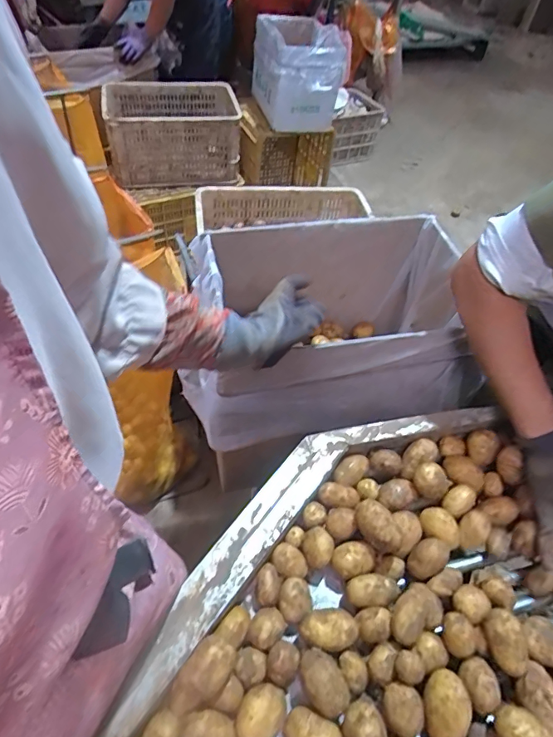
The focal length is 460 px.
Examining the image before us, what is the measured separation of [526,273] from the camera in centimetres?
50.2

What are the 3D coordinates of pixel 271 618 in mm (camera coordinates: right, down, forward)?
(-5, 257, 475)

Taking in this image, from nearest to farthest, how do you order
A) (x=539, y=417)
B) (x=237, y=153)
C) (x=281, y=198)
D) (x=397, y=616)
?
(x=397, y=616) → (x=539, y=417) → (x=281, y=198) → (x=237, y=153)

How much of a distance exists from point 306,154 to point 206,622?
214.5 cm

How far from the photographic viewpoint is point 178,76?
6.572 feet

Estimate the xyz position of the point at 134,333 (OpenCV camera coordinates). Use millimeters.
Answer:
(-127, -32, 412)

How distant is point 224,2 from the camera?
191.1 cm

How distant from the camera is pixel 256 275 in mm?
875

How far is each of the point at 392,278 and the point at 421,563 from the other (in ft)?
1.840

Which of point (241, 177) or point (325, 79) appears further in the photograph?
point (241, 177)

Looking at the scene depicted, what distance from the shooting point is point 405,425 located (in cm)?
59.8

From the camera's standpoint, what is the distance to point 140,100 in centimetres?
197.7

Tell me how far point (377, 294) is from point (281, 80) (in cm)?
114.0

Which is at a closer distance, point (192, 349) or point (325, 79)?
point (192, 349)

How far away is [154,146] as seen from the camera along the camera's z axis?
187.2 cm

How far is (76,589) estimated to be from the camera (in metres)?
0.242

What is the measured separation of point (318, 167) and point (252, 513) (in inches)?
77.97

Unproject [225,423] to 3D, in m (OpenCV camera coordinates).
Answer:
(-0.072, 0.078, 0.654)

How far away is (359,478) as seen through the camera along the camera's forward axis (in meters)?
0.579

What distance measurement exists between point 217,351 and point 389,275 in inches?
21.26

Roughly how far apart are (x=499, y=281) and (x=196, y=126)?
5.853 feet

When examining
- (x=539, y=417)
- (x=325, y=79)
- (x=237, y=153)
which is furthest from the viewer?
(x=237, y=153)
